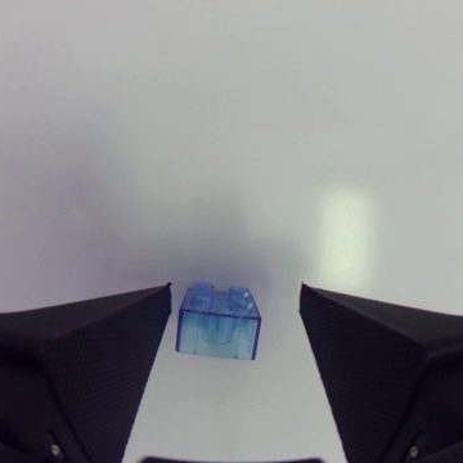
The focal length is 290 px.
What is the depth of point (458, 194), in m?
0.142
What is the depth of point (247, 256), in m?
0.136
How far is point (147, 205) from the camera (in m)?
0.132
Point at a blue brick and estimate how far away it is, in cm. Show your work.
Pixel: (219, 320)
Opposite edges: (179, 316), (258, 325)
Span in pixels = sqrt((258 - 179)^2 + (325 - 316)^2) = 80 px
Real span: about 2.9 cm
Depth = focal length * real span / span in pixels = 290 * 2.9 / 80 = 10.5 cm
